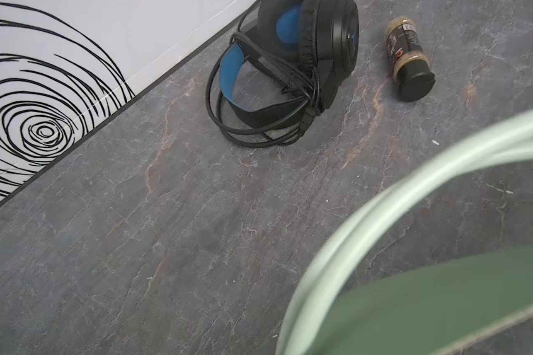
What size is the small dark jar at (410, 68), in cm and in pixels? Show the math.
Real size ≈ 10.9 cm
Endpoints: (397, 18), (419, 98)
Size in the image = sqrt((419 - 397)^2 + (98 - 18)^2) = 83 px
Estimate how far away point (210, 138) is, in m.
0.396
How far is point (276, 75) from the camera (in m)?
0.409
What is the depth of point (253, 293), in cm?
30.3
